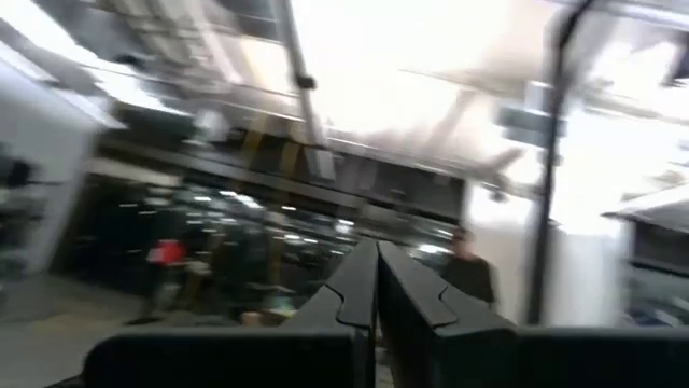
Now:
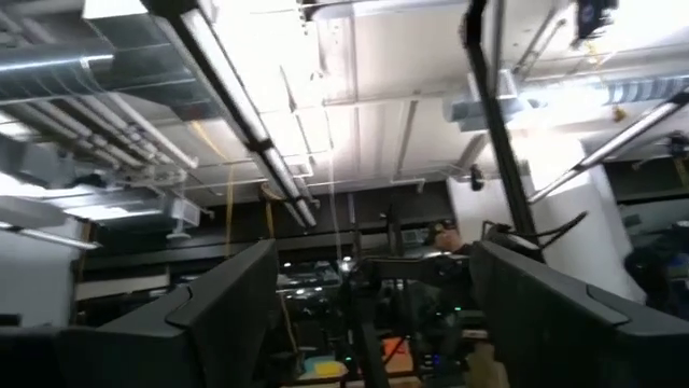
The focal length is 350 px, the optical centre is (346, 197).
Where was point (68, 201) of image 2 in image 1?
[103, 74]
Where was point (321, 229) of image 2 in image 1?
[334, 185]
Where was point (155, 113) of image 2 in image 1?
[216, 17]
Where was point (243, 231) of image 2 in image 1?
[260, 161]
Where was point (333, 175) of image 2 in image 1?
[360, 137]
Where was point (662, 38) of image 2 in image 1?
out of view
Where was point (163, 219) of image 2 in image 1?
[184, 122]
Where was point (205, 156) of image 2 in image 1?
[245, 76]
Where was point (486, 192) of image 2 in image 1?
[505, 206]
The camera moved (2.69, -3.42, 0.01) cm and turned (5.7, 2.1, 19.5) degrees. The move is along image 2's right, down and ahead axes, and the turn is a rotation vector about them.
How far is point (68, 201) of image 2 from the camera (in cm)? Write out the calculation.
Match in image 1: (103, 74)
Lens distortion: small
Without the rotation = (103, 74) rotated by (-5.7, -2.1, -19.5) degrees = (66, 198)
Shift in y = 198 - 201 = -3 px, too small to triangulate
Depth by eye ~ 415.3 cm
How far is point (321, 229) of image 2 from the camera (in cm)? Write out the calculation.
Match in image 1: (334, 185)
Lens distortion: small
Without the rotation = (334, 185) rotated by (-5.7, -2.1, -19.5) degrees = (324, 226)
Shift in x = 324 - 321 = 3 px, too small to triangulate
Depth by eye ~ 486.4 cm
